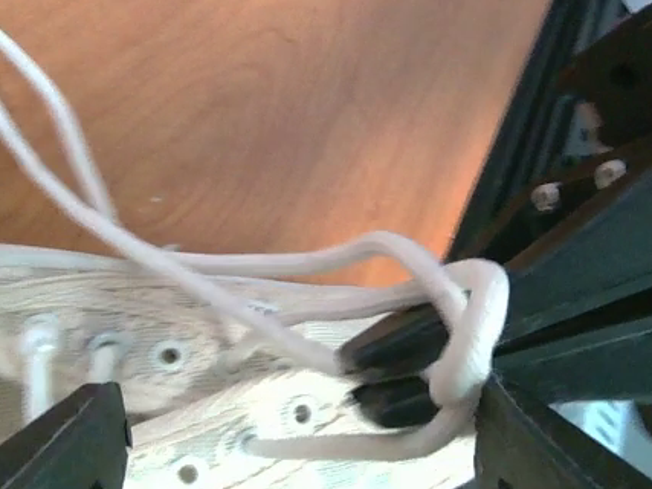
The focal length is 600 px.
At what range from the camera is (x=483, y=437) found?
0.097m

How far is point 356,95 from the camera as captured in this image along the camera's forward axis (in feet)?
1.012

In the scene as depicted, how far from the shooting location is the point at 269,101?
0.882 ft

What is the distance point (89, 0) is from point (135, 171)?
72 mm

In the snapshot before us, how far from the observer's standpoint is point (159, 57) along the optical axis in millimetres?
237

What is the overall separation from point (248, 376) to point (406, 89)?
231mm

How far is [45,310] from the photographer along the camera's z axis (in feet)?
0.468

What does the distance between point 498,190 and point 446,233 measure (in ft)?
0.212

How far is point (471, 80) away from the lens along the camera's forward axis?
1.252 ft

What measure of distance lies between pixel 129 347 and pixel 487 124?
0.295m

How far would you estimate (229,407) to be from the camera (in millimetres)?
144

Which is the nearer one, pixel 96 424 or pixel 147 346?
pixel 96 424

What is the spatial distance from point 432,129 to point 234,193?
0.146 metres

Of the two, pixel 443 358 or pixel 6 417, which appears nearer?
pixel 443 358

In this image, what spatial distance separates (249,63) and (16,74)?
0.103 m

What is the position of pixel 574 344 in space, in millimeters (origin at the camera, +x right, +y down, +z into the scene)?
(39, 16, 97)

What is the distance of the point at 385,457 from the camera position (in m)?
0.104

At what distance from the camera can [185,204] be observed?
22.8 centimetres

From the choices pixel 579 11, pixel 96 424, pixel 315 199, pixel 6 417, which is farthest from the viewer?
pixel 579 11

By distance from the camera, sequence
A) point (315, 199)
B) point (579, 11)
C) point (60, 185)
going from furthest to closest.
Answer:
point (579, 11) → point (315, 199) → point (60, 185)

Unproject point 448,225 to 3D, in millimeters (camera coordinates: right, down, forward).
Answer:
(66, -11, 326)

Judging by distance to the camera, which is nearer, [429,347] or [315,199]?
[429,347]

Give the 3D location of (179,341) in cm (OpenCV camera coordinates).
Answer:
(-3.8, 2.5, 15.5)
